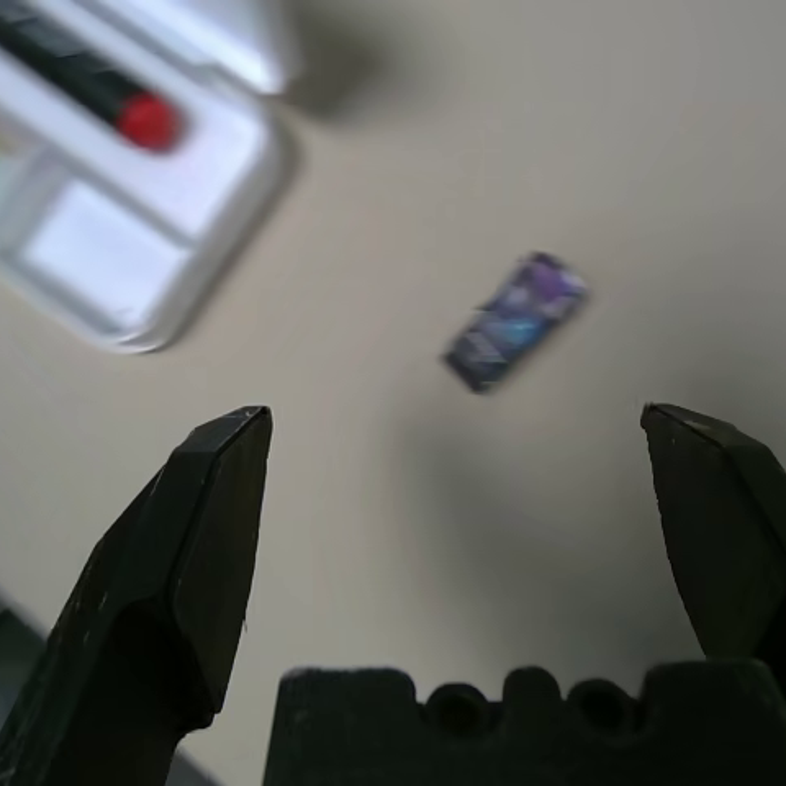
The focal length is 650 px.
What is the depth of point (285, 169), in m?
0.194
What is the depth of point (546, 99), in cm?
18.6
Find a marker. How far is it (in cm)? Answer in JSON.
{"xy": [143, 118], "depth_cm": 19.3}
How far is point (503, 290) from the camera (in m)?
0.185
